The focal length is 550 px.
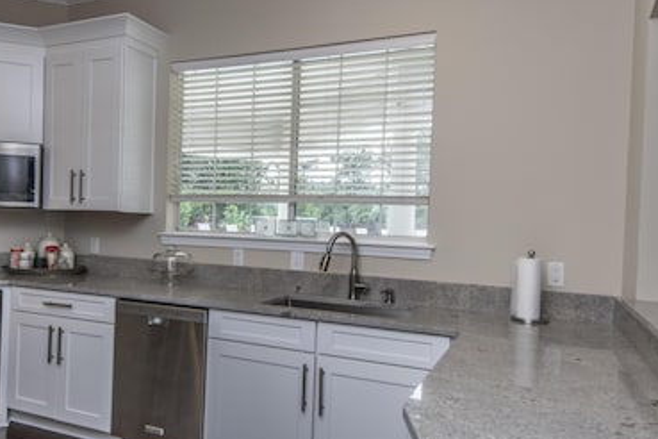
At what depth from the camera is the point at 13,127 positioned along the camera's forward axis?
347 centimetres

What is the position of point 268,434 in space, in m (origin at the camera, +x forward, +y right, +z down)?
(2.58, -0.29, 1.02)

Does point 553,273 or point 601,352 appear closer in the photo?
point 601,352

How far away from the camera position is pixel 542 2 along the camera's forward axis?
2.71 metres

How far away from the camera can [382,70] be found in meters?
3.03

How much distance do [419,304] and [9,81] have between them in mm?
2903

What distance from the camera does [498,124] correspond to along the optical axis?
277 centimetres

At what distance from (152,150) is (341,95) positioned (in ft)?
4.28

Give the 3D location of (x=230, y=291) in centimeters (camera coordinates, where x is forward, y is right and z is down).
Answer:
(312, -56, 41)

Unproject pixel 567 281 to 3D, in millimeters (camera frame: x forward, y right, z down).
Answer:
(2631, 1097, 287)

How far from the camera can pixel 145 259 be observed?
3.58 metres

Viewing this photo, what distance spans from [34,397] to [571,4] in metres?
3.52

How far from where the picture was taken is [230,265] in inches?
130

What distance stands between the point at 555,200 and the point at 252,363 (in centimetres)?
162

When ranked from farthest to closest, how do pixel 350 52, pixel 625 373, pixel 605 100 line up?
1. pixel 350 52
2. pixel 605 100
3. pixel 625 373

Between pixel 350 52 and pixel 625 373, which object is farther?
pixel 350 52

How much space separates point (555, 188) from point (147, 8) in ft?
9.07

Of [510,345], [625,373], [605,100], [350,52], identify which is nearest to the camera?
[625,373]

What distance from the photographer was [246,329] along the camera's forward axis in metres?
2.64

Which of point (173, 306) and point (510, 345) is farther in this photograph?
point (173, 306)

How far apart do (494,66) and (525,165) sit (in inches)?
19.9

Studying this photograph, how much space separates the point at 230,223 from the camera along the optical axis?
3436 mm

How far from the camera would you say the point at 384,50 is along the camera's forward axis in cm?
302
